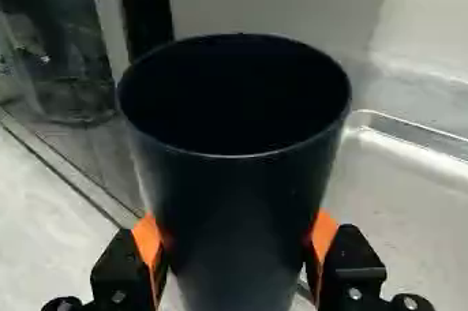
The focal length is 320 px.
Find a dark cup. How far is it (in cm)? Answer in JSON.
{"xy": [235, 115], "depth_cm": 16.6}
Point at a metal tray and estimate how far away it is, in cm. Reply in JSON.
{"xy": [446, 206], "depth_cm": 36.7}
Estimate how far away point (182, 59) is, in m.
0.147
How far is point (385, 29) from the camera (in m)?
0.477
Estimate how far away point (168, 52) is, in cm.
14.1
